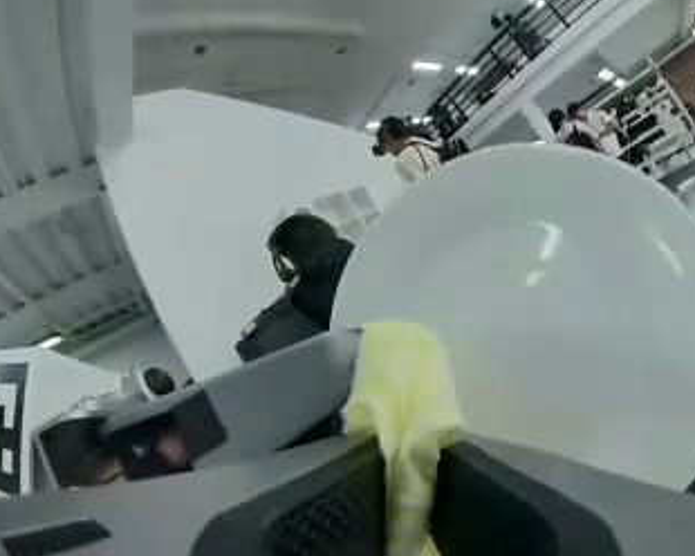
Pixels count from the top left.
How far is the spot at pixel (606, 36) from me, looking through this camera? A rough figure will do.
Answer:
approximately 3.2 m
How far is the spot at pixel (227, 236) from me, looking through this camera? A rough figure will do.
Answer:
approximately 2.3 m
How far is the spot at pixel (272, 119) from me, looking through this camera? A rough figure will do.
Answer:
approximately 3.3 m
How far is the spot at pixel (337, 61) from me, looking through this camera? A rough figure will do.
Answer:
approximately 6.0 m
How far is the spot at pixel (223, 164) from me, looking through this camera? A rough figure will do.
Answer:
approximately 2.7 m
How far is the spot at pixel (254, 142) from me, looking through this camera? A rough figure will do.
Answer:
approximately 3.0 m
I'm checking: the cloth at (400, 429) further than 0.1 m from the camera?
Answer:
no
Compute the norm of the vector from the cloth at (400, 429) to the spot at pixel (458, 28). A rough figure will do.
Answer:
approximately 6.9 m
